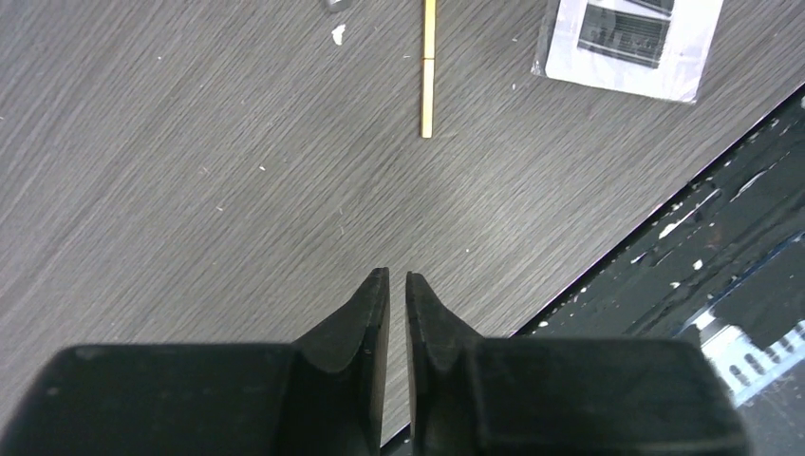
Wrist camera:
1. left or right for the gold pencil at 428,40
right
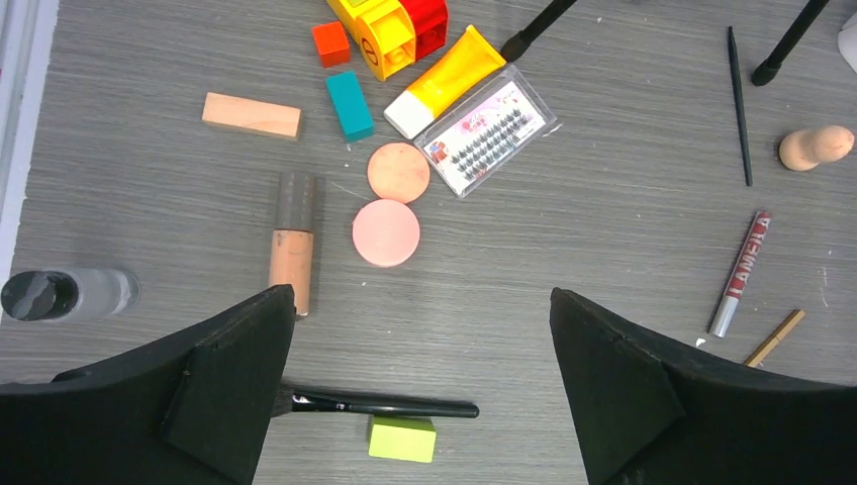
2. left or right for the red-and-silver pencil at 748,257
right
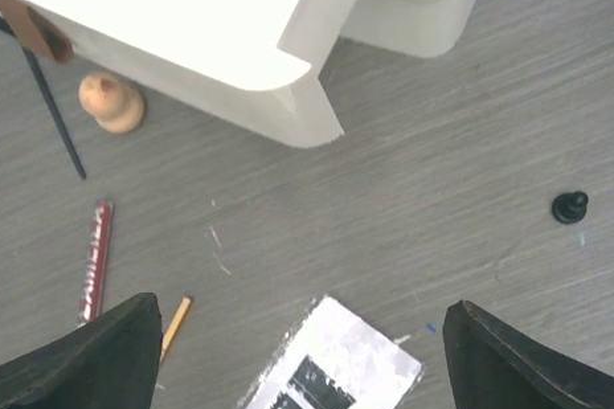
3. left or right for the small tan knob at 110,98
left
